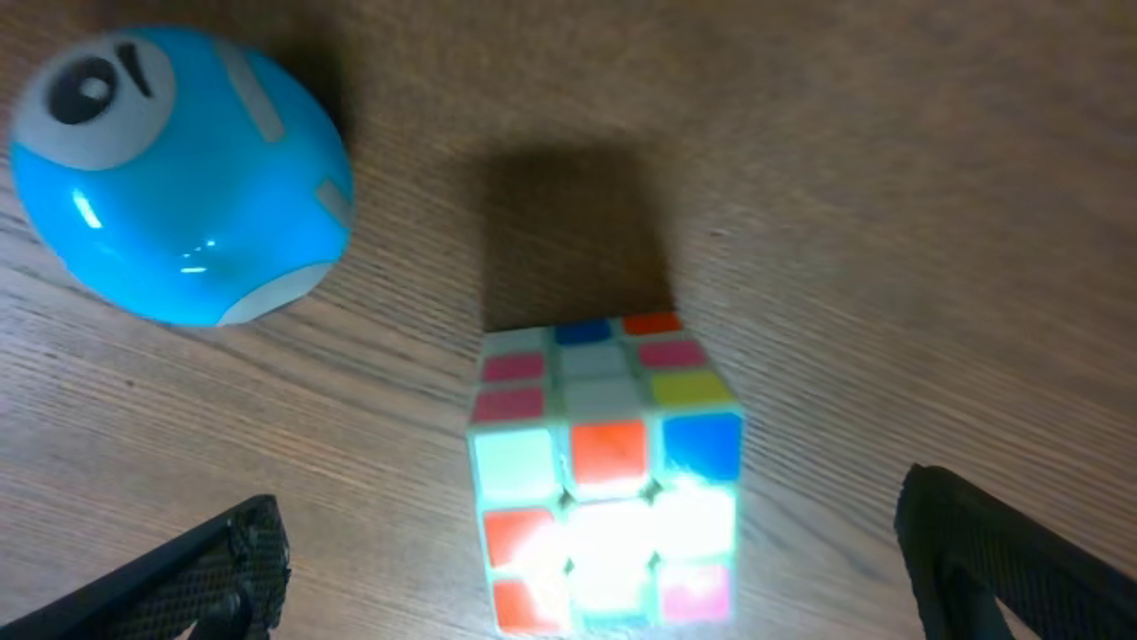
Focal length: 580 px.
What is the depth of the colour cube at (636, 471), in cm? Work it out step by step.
Actual span ≈ 5.4 cm
Endpoints: (475, 484), (739, 463)
Span in pixels = sqrt((739 - 475)^2 + (484 - 463)^2) = 265 px
Distance from the camera = focal length * actual span / span in pixels = 580 * 5.4 / 265 = 11.8 cm
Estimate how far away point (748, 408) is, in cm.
17.8
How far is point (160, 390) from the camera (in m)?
0.171
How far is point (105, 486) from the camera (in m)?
0.181
